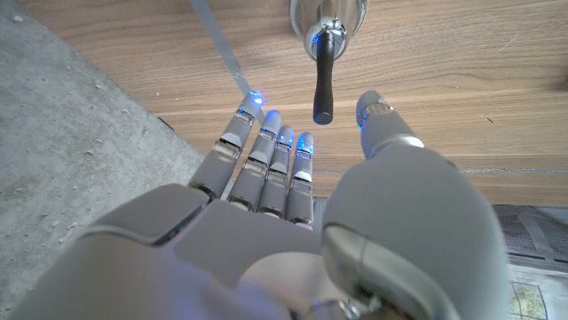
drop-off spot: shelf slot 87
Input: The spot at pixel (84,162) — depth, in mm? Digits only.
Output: 298
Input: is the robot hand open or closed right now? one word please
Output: open
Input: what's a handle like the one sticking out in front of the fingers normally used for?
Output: gripping and pulling or turning
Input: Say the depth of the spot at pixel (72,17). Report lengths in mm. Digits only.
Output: 239
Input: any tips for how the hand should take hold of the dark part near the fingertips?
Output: wrap the fingers around it gently but firmly
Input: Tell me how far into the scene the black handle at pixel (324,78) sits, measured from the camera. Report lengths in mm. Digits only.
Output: 159
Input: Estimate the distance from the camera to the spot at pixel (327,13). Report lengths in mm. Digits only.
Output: 172
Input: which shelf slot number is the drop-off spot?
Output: slot 87
